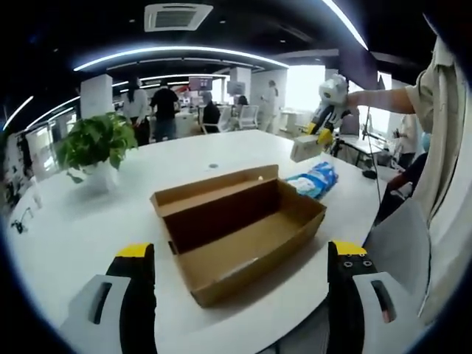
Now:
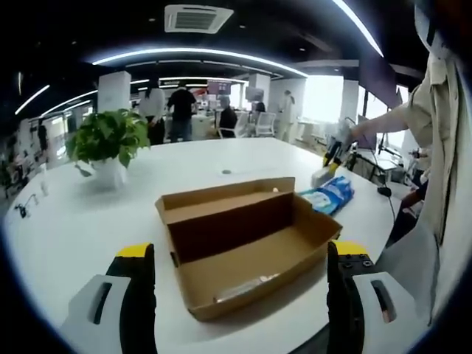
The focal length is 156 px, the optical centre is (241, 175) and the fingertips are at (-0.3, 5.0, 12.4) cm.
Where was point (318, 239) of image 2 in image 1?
[303, 220]
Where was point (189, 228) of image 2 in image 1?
[184, 218]
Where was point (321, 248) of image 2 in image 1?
[306, 227]
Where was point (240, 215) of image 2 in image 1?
[230, 203]
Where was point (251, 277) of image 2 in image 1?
[246, 260]
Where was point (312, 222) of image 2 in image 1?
[297, 205]
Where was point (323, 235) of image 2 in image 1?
[308, 216]
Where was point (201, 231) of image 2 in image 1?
[195, 220]
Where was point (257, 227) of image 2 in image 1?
[246, 213]
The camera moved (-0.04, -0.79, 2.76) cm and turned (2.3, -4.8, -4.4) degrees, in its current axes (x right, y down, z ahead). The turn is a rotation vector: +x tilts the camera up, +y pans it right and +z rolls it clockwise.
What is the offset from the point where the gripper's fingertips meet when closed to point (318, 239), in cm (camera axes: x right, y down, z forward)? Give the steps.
Same point in image 1: (303, 220)
Lens distortion: too large to triangulate
Depth by eye ≈ 30.0 cm
Right of the camera ≈ 17.2 cm
Down from the camera ≈ 14.4 cm
Offset = (right, down, depth) − fingertips = (17.2, 14.4, 30.0) − (-0.3, 5.0, 12.4) = (17.5, 9.4, 17.6) cm
Would the fingertips close on that exact spot? no
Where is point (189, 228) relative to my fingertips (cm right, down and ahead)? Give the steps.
Same point in image 1: (184, 218)
Lens distortion: small
With the camera's turn undone = (184, 218) rotated by (-2.3, 4.8, 4.4) degrees = (195, 220)
Shift in y = 220 − 228 = -8 px, too small to triangulate
Depth by eye ≈ 25.6 cm
Right of the camera ≈ -9.2 cm
Down from the camera ≈ 9.4 cm
Offset = (right, down, depth) − fingertips = (-9.2, 9.4, 25.6) − (-0.3, 5.0, 12.4) = (-8.9, 4.4, 13.2) cm
Would the fingertips close on that exact spot? no
